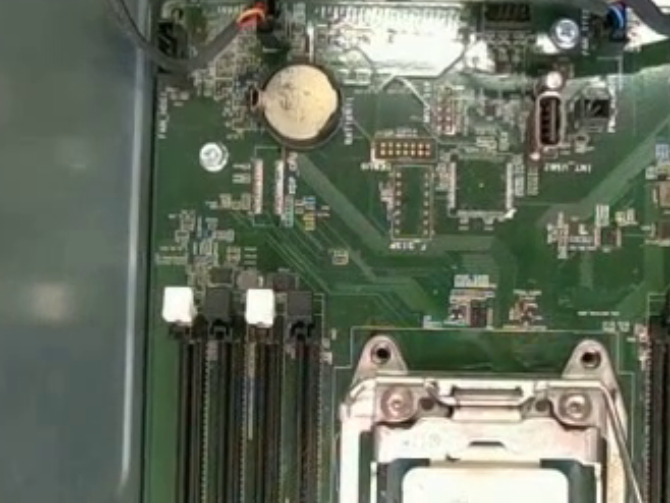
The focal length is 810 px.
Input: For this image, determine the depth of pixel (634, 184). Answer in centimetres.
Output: 21.1 cm
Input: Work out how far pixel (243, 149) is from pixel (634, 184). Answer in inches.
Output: 4.2 in
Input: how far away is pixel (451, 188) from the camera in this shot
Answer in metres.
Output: 0.216 m
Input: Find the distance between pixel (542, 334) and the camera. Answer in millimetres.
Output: 211 mm
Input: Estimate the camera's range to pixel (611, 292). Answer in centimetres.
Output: 21.0 cm
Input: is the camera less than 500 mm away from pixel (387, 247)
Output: Yes
